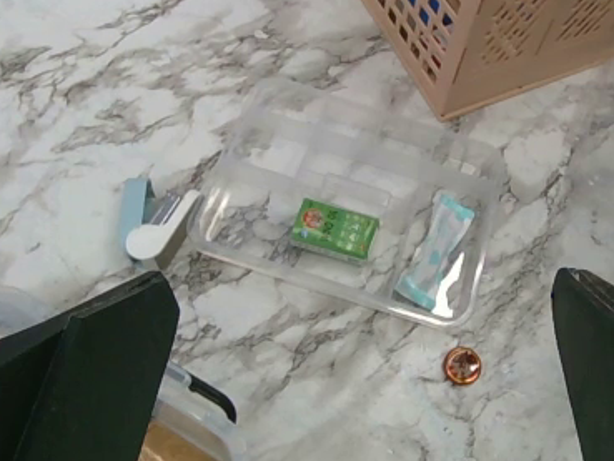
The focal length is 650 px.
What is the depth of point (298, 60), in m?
0.555
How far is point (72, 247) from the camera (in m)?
0.450
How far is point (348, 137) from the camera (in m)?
0.524
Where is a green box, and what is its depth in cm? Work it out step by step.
Location: (336, 227)
Endpoints: (295, 220), (372, 242)
Size in the image = √((372 − 295)² + (242 − 220)²) = 80 px
Actual size ≈ 5.6 cm
Depth = focal length × actual size ÷ size in the image = 650 × 5.6 ÷ 80 = 45.5 cm
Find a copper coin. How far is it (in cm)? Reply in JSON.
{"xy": [460, 366], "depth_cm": 44.9}
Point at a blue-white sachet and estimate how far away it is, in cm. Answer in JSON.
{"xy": [435, 255], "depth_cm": 48.2}
